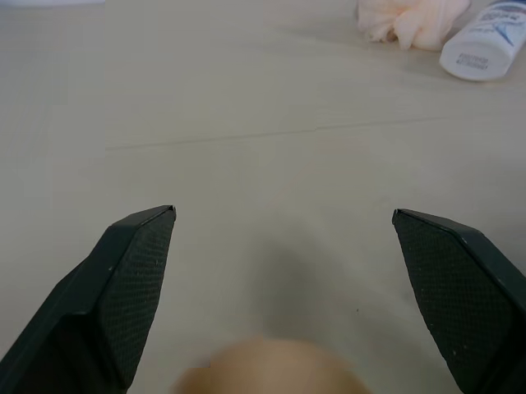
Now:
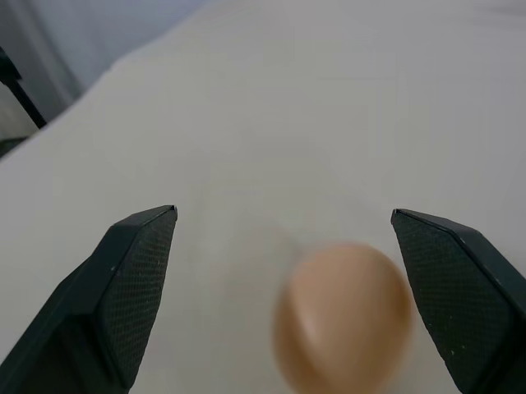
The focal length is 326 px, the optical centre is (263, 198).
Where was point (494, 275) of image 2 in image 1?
on the gripper
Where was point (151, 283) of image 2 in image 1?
on the gripper
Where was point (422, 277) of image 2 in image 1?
on the gripper
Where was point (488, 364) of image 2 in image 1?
on the gripper
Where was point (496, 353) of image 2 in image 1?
on the gripper
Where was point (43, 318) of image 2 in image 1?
on the gripper
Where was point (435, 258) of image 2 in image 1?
on the gripper
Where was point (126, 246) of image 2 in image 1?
on the gripper
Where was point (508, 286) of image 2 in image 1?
on the gripper
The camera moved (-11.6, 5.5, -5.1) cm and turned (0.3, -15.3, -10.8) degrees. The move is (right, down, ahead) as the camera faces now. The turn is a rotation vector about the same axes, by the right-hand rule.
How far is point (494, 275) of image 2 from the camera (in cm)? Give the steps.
Same point in image 1: it moves with the camera, so can't triangulate
Depth ≈ 6.2 cm
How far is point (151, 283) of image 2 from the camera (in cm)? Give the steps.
Same point in image 1: it moves with the camera, so can't triangulate
Depth ≈ 8.0 cm
